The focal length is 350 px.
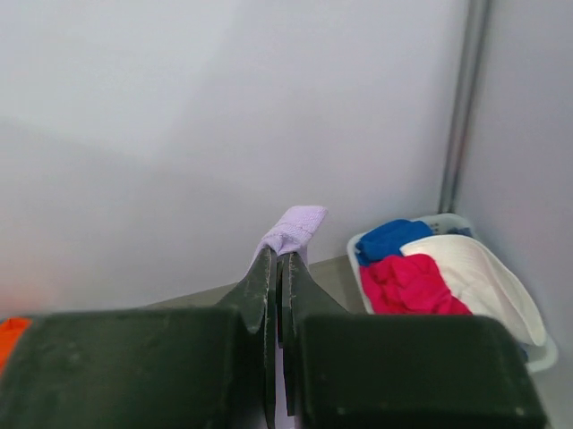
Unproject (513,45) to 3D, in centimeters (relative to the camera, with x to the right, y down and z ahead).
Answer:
(30.3, -22.7, 46.6)

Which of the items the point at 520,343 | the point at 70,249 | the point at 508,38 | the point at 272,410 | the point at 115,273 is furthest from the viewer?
the point at 115,273

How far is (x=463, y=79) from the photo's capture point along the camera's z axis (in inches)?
22.53

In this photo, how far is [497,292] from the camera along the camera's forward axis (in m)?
0.61

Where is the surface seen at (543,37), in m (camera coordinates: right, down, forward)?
(0.306, -0.212, 0.416)

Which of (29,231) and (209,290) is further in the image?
(209,290)

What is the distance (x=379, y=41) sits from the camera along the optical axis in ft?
1.74

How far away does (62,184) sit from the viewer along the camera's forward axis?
2.040 feet

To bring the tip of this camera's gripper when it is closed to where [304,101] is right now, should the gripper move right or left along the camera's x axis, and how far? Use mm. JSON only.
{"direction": "right", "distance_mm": 31}

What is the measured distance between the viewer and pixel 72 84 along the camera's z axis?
51.2cm

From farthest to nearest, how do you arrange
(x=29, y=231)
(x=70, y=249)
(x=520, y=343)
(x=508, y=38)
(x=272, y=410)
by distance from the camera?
1. (x=70, y=249)
2. (x=29, y=231)
3. (x=520, y=343)
4. (x=508, y=38)
5. (x=272, y=410)

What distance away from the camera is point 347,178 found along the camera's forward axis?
706mm

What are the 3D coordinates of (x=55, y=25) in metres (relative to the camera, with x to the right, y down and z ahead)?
(-0.308, -0.251, 0.461)

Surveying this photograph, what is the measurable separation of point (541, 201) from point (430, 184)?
26.3cm

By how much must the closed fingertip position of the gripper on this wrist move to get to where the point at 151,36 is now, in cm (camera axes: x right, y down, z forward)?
(-18.7, -26.6, 33.5)

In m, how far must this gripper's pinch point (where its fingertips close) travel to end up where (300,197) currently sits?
0.58

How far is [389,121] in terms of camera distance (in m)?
0.63

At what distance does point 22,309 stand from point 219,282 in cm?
47.6

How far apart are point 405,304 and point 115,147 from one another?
57.2cm

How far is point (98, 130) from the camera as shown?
22.28 inches

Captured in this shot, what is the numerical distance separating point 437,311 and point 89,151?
2.151 ft

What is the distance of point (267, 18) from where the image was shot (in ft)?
1.60

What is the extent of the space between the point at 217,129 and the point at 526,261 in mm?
559

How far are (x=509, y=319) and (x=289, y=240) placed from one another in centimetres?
59.1

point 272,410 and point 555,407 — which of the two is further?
point 555,407

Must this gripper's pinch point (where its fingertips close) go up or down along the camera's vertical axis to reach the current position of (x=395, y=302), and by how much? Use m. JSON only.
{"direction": "down", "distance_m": 0.143}

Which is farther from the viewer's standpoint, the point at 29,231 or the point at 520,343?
the point at 29,231
